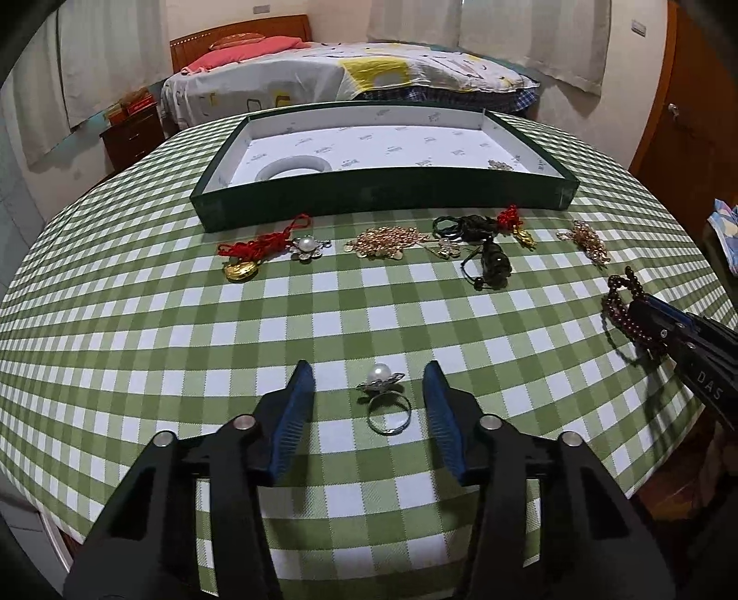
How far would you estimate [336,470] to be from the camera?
3.98 inches

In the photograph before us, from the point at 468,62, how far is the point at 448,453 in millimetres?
1501

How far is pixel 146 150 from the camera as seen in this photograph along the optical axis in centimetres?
133.9

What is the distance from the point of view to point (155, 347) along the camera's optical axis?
131 mm

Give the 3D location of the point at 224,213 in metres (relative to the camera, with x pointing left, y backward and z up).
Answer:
(0.104, -0.180, 0.061)

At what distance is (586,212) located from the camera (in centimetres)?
23.0

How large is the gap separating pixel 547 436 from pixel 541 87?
189.9cm

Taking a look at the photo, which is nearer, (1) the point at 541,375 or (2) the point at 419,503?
(2) the point at 419,503

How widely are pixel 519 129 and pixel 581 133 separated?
140.6 cm

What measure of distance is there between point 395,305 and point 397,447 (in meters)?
0.074

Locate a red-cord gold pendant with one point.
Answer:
(242,267)

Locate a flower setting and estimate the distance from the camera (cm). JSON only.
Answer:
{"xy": [380, 382], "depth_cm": 11.9}

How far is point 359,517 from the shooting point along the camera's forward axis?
8.8 cm

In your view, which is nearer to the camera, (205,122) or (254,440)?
(254,440)

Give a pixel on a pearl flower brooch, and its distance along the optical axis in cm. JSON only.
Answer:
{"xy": [306, 246], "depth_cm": 17.1}

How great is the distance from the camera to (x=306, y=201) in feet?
0.614

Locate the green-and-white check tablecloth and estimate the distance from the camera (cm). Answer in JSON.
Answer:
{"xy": [138, 346], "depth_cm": 13.0}

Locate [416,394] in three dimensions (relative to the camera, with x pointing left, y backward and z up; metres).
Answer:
(-0.021, -0.122, -0.043)

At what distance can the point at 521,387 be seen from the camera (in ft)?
0.401

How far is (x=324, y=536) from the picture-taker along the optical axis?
3.24 inches

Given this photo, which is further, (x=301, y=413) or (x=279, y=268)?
(x=279, y=268)

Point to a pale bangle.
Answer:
(295, 166)
